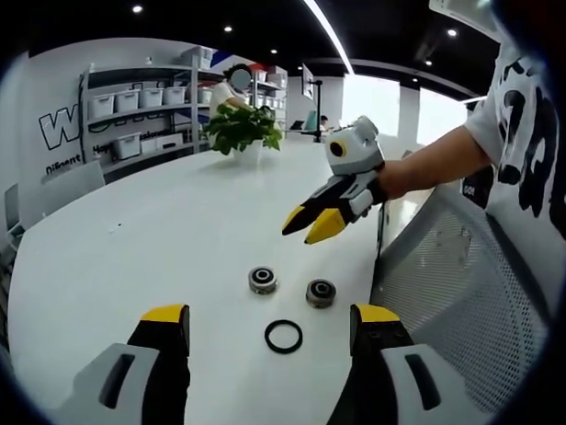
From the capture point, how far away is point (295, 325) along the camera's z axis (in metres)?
0.217

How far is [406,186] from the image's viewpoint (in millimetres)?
262

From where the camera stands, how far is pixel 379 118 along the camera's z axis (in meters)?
4.492

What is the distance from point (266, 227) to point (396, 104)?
5.755 metres

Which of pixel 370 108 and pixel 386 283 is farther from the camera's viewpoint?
pixel 370 108

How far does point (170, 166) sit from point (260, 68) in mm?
4147

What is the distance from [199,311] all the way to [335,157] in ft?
0.960

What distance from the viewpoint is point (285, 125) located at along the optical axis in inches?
181.29

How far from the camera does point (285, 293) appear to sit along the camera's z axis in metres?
0.266

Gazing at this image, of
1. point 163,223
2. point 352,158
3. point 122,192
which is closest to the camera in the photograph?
point 352,158

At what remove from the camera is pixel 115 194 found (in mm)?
600

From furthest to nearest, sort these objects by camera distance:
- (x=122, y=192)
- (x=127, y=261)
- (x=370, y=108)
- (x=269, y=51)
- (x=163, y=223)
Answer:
(x=370, y=108) → (x=269, y=51) → (x=122, y=192) → (x=163, y=223) → (x=127, y=261)

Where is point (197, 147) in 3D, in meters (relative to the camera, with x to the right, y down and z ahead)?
(-1.182, -0.906, 2.408)

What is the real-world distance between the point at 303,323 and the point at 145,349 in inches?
8.32

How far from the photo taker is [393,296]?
0.812 feet

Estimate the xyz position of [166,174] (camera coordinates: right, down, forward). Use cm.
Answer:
(-56.8, -19.1, 82.1)

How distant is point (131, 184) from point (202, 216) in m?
0.576

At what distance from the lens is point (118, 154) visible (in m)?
1.616

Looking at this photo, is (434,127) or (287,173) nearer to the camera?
(287,173)

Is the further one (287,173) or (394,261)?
(287,173)

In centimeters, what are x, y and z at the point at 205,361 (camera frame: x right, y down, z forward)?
(-8.8, 17.0, 16.1)

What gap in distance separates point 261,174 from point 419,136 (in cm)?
548.1

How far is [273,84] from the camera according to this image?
12.021ft
